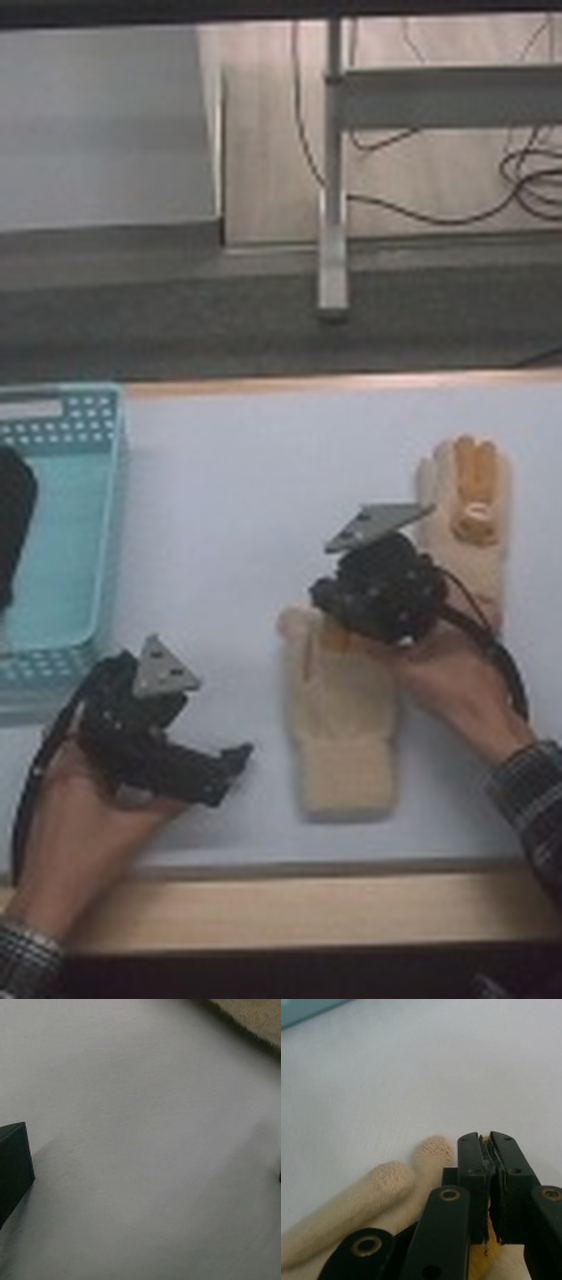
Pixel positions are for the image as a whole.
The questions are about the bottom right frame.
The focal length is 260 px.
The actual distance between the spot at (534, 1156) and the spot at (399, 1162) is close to seventy-six millimetres.
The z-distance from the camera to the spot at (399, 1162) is one hundred forty-three millimetres.
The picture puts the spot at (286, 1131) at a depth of one hundred sixty-one millimetres.
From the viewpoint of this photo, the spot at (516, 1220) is seventy-four millimetres away.
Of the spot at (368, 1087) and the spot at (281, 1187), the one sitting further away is the spot at (368, 1087).
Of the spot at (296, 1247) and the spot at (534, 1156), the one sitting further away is the spot at (534, 1156).
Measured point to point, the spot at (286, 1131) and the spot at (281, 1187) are thirty-four millimetres apart.
